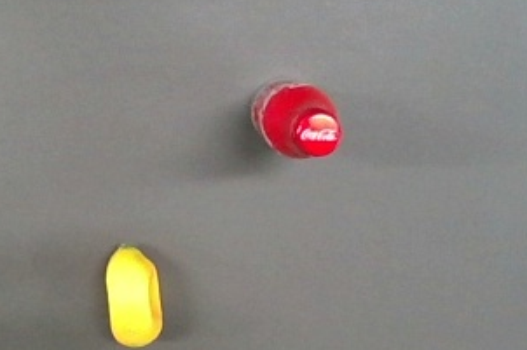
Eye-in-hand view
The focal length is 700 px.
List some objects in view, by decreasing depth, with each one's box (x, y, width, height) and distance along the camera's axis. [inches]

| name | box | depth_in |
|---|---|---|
| yellow plastic object | [106, 246, 56, 102] | 21.7 |
| red coca-cola bottle | [251, 82, 91, 76] | 17.7 |

